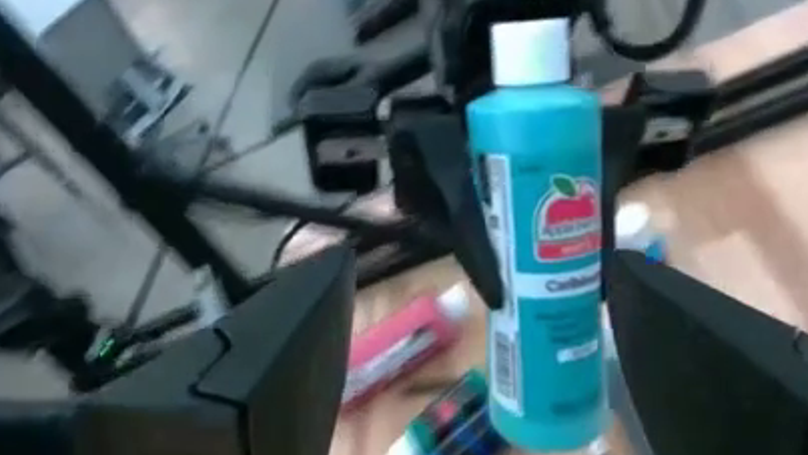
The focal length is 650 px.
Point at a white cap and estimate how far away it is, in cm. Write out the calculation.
Pixel: (532, 53)
Edge pixels: (492, 56), (570, 49)
Size in pixels = √((570 - 492)² + (56 - 49)²) = 78 px
Actual size ≈ 2.8 cm
Distance = focal length · actual size / size in pixels = 650 · 2.8 / 78 = 23.3 cm
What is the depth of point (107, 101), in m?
3.14
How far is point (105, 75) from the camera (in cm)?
315.9
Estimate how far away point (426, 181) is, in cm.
27.0
